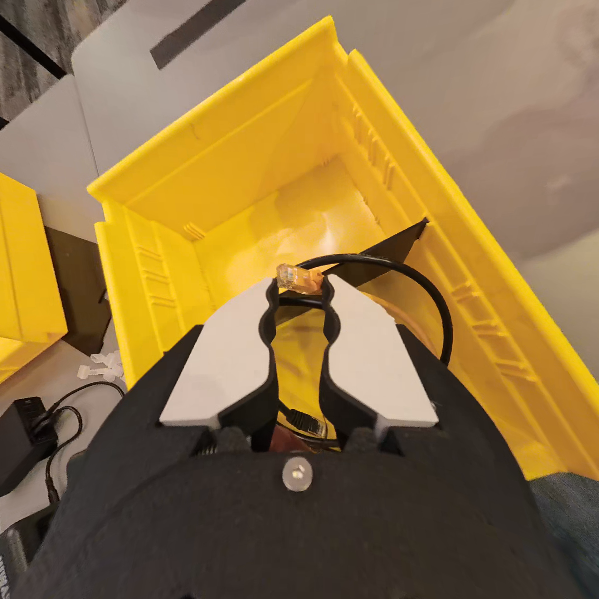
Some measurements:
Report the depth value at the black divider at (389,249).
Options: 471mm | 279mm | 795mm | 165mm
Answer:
165mm
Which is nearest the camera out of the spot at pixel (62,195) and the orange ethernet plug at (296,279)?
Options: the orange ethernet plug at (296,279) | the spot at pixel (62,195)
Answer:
the orange ethernet plug at (296,279)
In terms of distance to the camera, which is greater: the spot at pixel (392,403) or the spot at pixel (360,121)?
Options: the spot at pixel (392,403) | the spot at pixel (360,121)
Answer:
the spot at pixel (360,121)
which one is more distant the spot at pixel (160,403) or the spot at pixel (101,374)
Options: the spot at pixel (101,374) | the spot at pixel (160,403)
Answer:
the spot at pixel (101,374)
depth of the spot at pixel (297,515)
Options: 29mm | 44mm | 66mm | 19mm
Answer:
44mm
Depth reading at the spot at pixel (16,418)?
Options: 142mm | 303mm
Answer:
303mm
